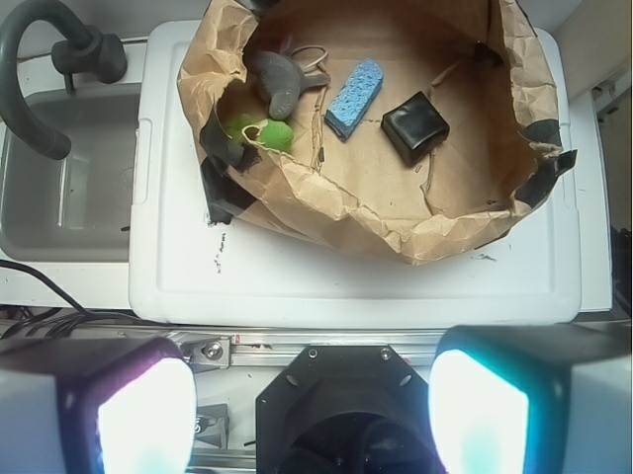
Prompt: Which has the larger depth value, the spot at (513, 80) or the spot at (269, 239)?
(a) the spot at (269, 239)
(b) the spot at (513, 80)
Response: a

Prompt: What's the distance to the spot at (102, 108) from the camera position?
(a) 12 inches
(b) 6 inches
Response: a

Prompt: how far away is the spot at (380, 36) from the spot at (513, 80)
(a) 6 inches
(b) 3 inches
Response: a

Prompt: What's the depth to the spot at (380, 36)?
(a) 8 inches
(b) 12 inches
(c) 5 inches
Response: b

Prompt: what is distance of the spot at (391, 127) to the camera
(a) 3 inches
(b) 23 inches
(c) 11 inches
(d) 5 inches
Response: c

Prompt: How far back from the lens is the spot at (77, 40)?
(a) 11 inches
(b) 15 inches
Response: a

